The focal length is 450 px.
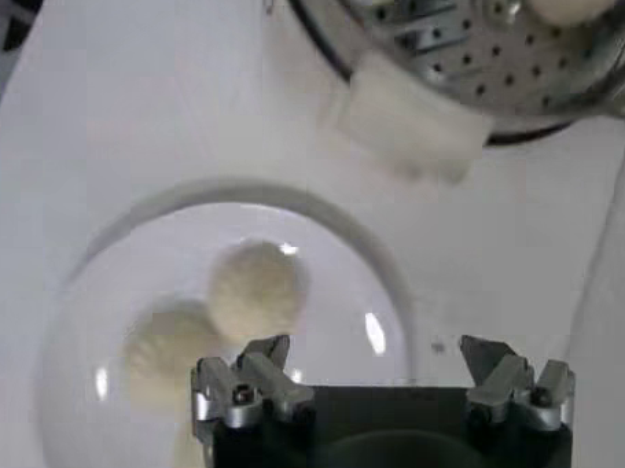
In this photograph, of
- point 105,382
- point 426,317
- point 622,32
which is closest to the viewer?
point 622,32

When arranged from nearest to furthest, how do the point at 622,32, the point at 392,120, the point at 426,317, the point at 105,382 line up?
the point at 392,120
the point at 622,32
the point at 105,382
the point at 426,317

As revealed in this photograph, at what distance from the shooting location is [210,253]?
0.41 m

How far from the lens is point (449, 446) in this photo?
0.13 m

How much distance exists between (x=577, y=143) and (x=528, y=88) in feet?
0.73

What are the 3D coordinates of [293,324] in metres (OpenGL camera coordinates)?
(-0.017, -0.085, -0.424)

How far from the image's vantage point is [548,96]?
31.1 centimetres

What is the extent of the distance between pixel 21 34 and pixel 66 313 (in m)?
0.72

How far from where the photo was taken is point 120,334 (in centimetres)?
39.9

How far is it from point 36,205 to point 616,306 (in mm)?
573

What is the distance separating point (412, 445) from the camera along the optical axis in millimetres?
130

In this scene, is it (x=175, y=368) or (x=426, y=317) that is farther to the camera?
(x=426, y=317)

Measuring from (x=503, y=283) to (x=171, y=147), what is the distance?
358 millimetres

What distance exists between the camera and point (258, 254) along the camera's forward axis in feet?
1.33

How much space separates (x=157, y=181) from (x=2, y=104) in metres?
0.14

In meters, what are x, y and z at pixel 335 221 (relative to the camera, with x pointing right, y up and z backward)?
(0.024, 0.012, -0.438)

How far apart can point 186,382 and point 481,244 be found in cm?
31.2

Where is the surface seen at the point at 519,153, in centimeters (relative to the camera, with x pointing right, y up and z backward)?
(22.5, 8.8, -46.8)

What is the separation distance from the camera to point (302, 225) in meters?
0.40

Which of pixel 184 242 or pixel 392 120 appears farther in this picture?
pixel 184 242

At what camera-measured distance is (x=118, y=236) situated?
409 mm

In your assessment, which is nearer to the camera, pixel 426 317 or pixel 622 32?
pixel 622 32

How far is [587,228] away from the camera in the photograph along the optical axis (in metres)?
0.48
